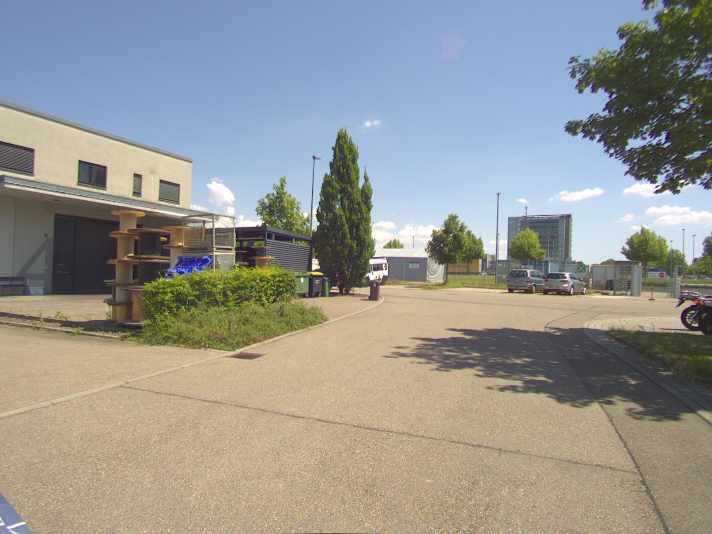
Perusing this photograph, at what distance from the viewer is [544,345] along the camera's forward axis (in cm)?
917

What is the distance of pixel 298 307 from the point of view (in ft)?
41.0

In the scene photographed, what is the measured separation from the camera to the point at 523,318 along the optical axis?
14448mm

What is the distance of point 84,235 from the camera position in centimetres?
2431

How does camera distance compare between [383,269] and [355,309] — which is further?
[383,269]

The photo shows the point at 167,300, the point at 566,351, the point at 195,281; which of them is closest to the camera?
the point at 566,351

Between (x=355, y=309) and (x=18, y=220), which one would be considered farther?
(x=18, y=220)

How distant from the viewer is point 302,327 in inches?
432

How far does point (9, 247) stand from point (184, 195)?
36.7 ft

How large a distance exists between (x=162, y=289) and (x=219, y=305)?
1.60 m

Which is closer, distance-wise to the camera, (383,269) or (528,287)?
(528,287)

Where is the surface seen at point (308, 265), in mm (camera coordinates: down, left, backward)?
(-54, 2668, -24369)

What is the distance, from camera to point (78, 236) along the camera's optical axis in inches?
939

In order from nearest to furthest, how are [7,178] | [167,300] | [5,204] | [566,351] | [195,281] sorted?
[566,351]
[167,300]
[195,281]
[7,178]
[5,204]

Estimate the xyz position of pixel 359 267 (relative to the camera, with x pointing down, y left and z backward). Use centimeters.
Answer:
(2, -16, -2469)

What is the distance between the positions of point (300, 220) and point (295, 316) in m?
22.1

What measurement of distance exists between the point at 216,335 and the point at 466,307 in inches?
487

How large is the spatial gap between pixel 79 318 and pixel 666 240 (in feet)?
282

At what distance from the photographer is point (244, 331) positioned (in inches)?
358

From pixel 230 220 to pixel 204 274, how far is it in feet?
7.61

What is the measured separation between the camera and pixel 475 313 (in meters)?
16.2

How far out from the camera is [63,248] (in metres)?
23.3

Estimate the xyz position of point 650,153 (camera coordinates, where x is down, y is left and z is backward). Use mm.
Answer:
(-2290, -6076, -9517)
